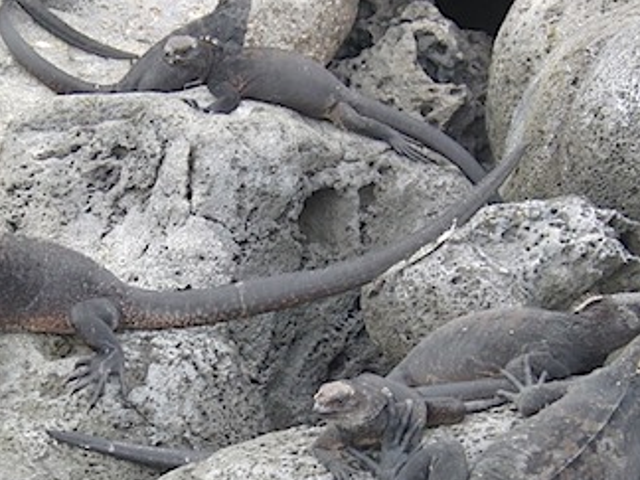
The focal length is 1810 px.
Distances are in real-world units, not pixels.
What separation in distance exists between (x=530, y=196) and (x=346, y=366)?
0.92m

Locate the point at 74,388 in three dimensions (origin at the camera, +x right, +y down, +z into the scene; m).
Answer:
(-0.74, 0.44, 5.42)

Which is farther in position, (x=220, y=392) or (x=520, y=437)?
(x=220, y=392)

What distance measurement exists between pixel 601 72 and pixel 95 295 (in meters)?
1.88

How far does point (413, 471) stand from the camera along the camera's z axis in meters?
4.66

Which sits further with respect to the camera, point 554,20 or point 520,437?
point 554,20

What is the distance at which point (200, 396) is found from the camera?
555cm

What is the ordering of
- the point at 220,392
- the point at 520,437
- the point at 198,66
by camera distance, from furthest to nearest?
the point at 198,66
the point at 220,392
the point at 520,437

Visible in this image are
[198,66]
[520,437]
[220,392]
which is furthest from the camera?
[198,66]

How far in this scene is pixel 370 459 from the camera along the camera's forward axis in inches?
186

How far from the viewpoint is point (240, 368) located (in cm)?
573

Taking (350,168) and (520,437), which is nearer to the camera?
(520,437)

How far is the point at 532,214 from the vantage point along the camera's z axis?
577 centimetres

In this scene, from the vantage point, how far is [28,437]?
5.23 metres

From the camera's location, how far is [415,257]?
5906 mm

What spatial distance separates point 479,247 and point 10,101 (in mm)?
1846

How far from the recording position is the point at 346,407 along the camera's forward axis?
4692 mm

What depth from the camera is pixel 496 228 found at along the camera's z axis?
5771 mm

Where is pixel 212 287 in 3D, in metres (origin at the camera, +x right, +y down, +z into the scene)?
(-0.35, 0.15, 5.81)

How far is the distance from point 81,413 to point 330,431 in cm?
93

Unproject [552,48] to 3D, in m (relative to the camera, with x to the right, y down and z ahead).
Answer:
(0.87, -0.72, 6.89)

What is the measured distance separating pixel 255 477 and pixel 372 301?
4.50 ft

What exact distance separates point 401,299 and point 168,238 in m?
0.80
